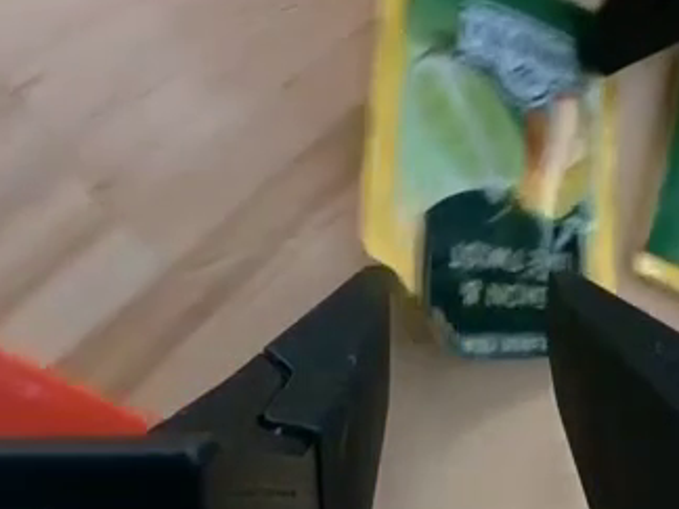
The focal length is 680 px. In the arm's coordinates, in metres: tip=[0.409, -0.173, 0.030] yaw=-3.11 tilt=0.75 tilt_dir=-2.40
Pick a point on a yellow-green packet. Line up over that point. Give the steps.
Yellow-green packet: at (487, 151)
Spot straight below the gripper: (424, 300)
Offset right in the picture ≈ 0.014 m
Offset up in the picture ≈ 0.028 m
Picture right, in the arm's axes = (cos(yaw), sin(yaw)) = (cos(-3.11), sin(-3.11)) = (-1.000, -0.032)
Picture up, in the arm's axes = (-sin(yaw), cos(yaw)) = (0.032, -1.000)
Move = offset right · picture right + offset up · picture up = 0.014 · (-1.000, -0.032) + 0.028 · (0.032, -1.000) = (-0.013, -0.028) m
New position = tip + move = (0.409, -0.173) + (-0.013, -0.028) = (0.396, -0.201) m
Distance to move = √((-0.013)² + (-0.028)²) = 0.031 m
Lined up to begin with (within 0.02 m)? 0.031 ≥ 0.02, so no
